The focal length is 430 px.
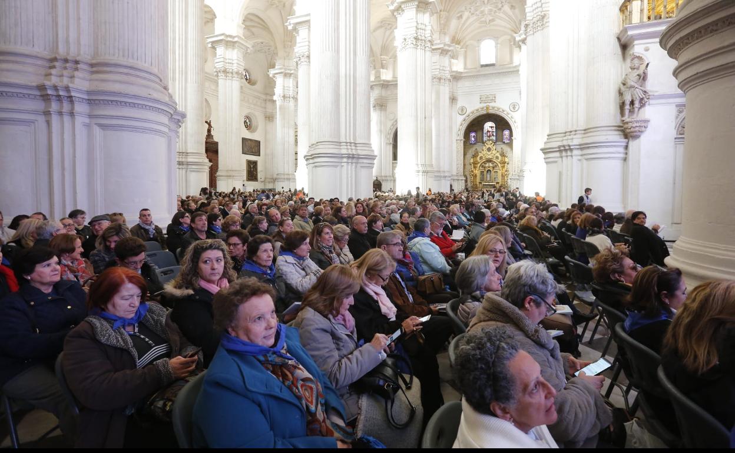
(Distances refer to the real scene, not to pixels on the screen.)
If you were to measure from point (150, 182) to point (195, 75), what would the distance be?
31.9 feet

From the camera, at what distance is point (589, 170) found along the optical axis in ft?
40.8

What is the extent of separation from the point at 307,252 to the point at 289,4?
3416 cm

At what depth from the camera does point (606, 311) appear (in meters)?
3.27

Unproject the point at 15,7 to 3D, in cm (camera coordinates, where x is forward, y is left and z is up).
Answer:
(625, 508, 316)

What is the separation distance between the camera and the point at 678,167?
11.2 meters

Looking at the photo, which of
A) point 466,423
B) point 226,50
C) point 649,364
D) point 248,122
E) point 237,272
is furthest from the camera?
point 248,122

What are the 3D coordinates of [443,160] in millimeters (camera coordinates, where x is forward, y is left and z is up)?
(26938, -4702, 4117)

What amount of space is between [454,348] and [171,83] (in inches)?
598

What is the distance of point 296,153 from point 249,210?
101 ft

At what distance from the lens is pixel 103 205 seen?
6684 mm

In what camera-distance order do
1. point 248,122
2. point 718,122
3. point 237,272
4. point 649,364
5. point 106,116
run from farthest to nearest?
point 248,122 > point 106,116 > point 237,272 > point 718,122 > point 649,364

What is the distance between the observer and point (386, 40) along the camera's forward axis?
3938cm

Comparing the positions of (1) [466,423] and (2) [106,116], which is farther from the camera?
(2) [106,116]

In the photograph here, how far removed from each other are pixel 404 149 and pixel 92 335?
804 inches

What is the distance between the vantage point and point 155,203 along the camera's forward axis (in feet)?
23.8

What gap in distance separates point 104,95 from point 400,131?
16798 millimetres

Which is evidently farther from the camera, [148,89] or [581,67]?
[581,67]

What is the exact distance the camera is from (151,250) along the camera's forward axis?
5711mm

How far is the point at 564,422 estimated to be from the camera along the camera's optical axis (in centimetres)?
198

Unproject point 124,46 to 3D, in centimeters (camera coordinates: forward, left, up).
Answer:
(673, 377, 280)

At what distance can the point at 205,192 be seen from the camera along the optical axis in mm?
15953
